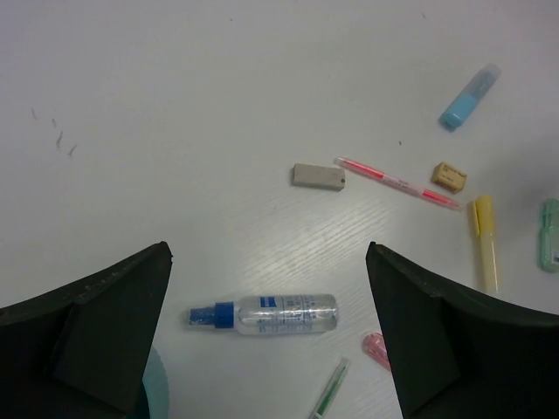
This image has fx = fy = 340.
Turn the image a quarter turn anticlockwise: which of the thin green pen at pixel [334, 383] or the pink pen at pixel [342, 161] is then nearer the right-hand edge?
The thin green pen.
Is nudging the whitish rectangular eraser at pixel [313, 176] to the left in the camera frame the way to close the gap between it and the gripper?
Yes.
